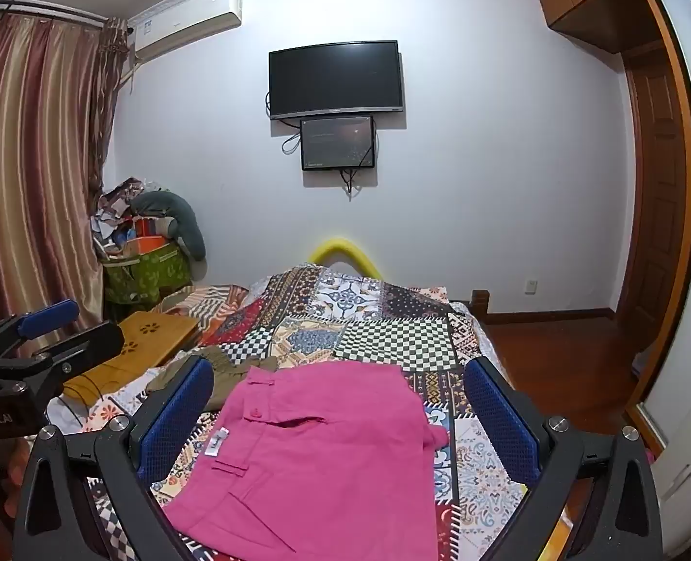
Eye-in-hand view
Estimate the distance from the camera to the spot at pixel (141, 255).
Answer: That's 1.4 metres.
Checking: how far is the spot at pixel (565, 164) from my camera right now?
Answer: It's roughly 1.4 metres from the lens.
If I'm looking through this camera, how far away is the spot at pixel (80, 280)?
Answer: Estimated at 1.3 metres.
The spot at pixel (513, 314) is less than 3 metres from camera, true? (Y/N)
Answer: Y
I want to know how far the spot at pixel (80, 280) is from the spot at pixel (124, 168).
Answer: Approximately 0.9 metres.
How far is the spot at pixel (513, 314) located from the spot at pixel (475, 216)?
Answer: Approximately 0.7 metres.
